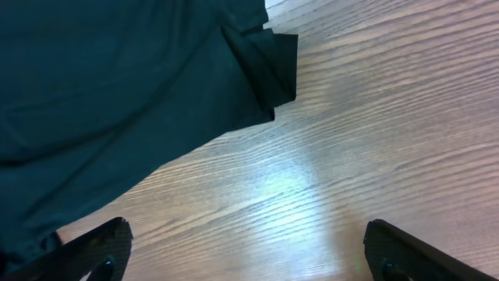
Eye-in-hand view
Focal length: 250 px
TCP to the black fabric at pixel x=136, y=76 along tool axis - 21.3 centimeters.
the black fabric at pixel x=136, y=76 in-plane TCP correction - Left by 12.6 centimeters, up by 1.8 centimeters.
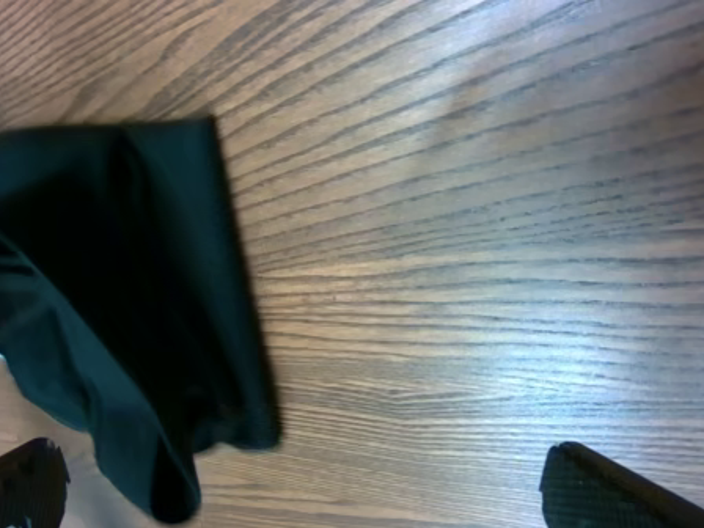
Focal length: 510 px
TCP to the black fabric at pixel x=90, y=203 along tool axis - 19.6 centimeters.
